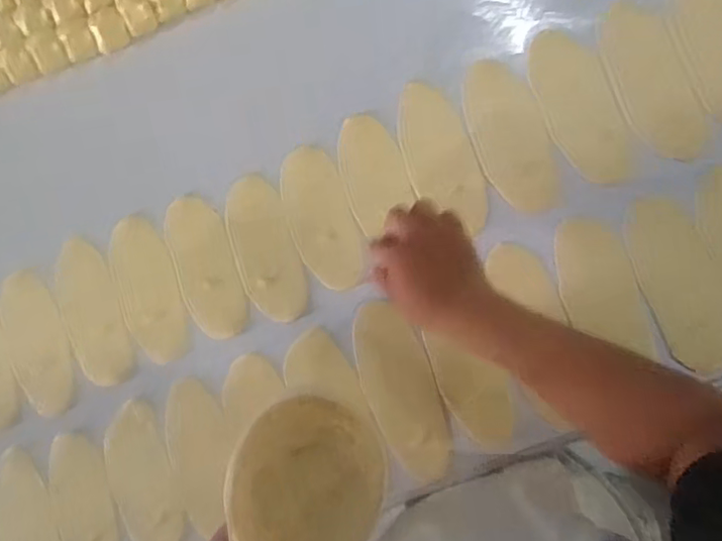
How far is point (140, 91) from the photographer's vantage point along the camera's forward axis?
0.795m

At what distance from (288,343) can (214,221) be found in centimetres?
17.4

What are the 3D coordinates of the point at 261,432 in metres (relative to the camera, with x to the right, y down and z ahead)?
(-0.093, 0.151, 0.554)

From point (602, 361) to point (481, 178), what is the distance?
273 mm

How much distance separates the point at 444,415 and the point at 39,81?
654 mm

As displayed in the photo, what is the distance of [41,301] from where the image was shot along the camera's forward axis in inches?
29.51

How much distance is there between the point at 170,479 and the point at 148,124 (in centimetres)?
46.5

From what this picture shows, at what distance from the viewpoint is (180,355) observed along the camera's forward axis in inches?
28.19

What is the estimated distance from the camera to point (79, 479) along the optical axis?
2.376ft

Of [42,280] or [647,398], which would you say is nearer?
[647,398]

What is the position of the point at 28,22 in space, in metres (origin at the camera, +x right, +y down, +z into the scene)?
(-0.417, -0.312, 0.747)

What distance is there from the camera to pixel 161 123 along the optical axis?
32.13 inches

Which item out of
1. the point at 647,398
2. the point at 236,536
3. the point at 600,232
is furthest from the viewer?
the point at 600,232

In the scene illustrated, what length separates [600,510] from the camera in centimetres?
57.2

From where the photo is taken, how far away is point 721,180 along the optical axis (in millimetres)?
622

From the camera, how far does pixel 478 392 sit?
645mm

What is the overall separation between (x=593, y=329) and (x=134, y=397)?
0.538 meters

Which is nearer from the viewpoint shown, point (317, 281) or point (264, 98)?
point (317, 281)

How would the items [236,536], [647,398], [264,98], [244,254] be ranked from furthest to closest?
1. [264,98]
2. [244,254]
3. [236,536]
4. [647,398]

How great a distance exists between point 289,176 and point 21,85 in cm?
37.3

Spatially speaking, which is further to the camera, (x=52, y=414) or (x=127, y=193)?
(x=127, y=193)

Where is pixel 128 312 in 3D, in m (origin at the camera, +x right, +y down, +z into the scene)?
(-0.285, 0.051, 0.730)

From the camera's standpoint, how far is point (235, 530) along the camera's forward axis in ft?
1.741
